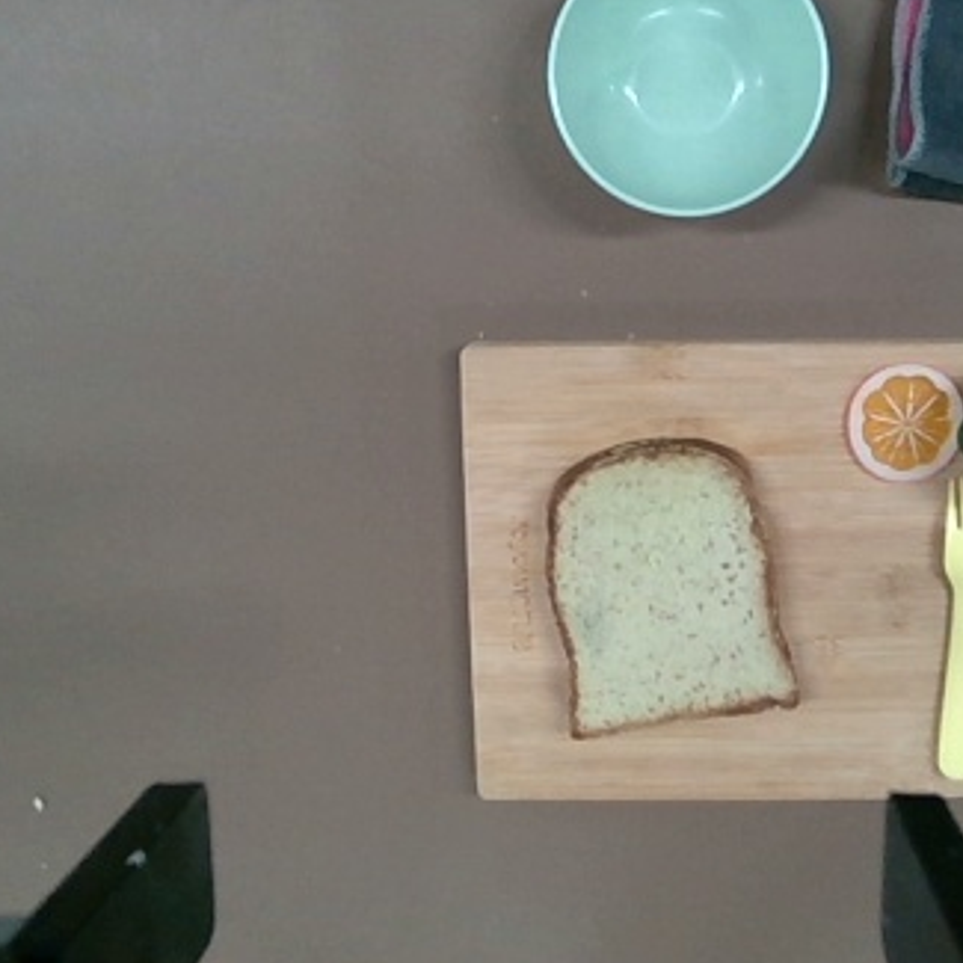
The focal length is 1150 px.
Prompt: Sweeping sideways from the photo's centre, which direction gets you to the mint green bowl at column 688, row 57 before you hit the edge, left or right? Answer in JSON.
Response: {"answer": "right"}

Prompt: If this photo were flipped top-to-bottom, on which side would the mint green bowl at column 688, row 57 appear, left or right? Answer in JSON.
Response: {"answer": "right"}

